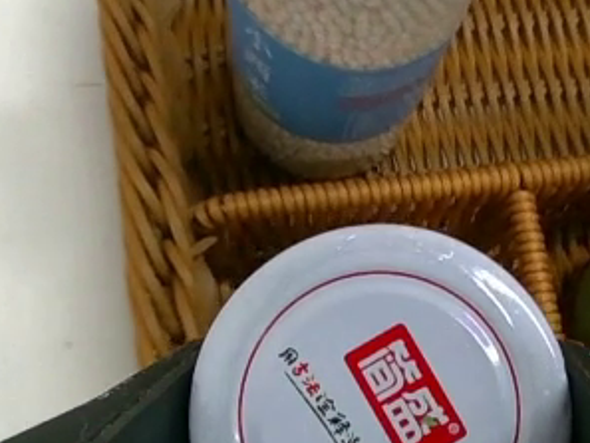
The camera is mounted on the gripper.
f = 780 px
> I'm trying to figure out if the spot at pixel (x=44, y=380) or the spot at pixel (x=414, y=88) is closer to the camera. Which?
spot at pixel (x=414, y=88)
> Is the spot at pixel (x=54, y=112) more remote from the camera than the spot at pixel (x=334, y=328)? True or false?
true
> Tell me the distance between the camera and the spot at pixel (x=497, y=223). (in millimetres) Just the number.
226
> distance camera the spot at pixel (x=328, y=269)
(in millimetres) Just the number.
126
